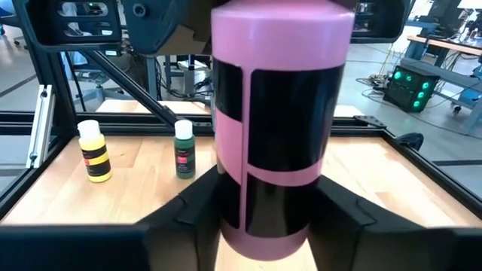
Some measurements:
Distance from the fingertips to the white cap @ 183,125: 29.4 cm.
The bottle @ 91,140 sits 34.1 cm from the gripper's fingertips.
